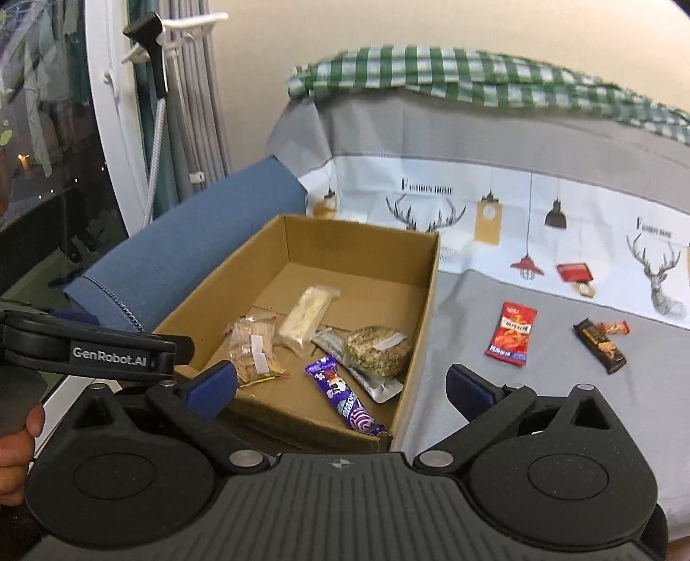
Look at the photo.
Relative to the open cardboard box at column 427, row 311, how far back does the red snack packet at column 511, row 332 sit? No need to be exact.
12 centimeters.
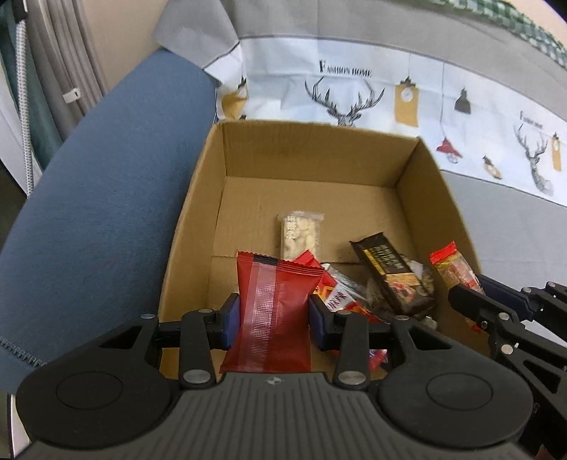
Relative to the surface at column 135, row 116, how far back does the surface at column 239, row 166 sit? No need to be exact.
9 centimeters.
